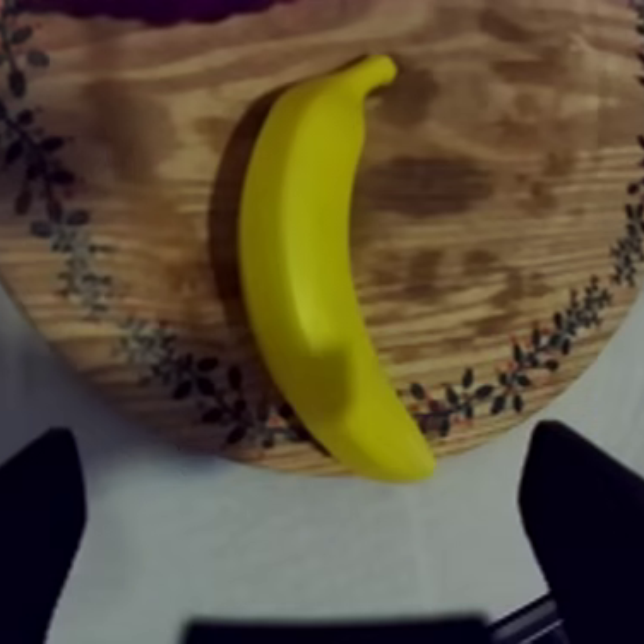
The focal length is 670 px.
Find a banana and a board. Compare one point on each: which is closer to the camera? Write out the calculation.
Banana: pixel (312, 292), depth ≈ 20.4 cm
Board: pixel (494, 187), depth ≈ 26.4 cm
Compare the depths: 20.4 < 26.4
Closer to the camera: banana
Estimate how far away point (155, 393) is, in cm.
22.6
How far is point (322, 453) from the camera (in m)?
0.253
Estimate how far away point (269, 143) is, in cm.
20.9
